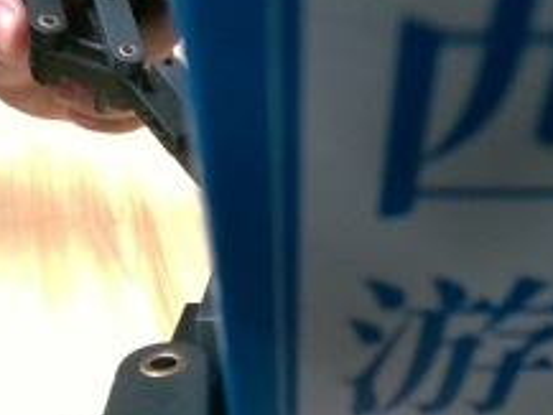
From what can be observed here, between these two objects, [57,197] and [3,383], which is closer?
[3,383]

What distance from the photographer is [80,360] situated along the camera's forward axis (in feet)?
0.79

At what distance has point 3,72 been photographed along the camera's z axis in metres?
0.22

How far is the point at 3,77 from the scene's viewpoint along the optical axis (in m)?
0.23

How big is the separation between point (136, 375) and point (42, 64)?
0.13m

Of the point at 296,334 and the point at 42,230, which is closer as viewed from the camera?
the point at 296,334

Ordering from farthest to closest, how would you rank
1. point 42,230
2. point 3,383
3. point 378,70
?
1. point 42,230
2. point 3,383
3. point 378,70

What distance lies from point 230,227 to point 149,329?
0.22m

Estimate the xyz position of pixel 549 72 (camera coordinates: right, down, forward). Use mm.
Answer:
(18, -9, 35)

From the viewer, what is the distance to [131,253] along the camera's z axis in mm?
296

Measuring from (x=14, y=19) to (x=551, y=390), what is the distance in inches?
7.73

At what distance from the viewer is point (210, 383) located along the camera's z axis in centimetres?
7.7

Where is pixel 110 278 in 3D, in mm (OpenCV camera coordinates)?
(-83, 36, 281)

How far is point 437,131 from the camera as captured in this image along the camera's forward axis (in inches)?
1.52

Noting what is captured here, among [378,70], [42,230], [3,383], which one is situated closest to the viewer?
[378,70]

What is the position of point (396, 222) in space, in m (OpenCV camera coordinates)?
(0.009, 0.001, 0.043)

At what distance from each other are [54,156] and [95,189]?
0.05 m

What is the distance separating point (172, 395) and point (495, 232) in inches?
1.93

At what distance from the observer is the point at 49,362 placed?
0.787ft

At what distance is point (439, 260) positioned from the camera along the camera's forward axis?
0.04m

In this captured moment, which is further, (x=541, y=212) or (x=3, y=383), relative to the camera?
(x=3, y=383)

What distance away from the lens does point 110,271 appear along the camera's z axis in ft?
0.94

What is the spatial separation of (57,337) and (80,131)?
19.0cm
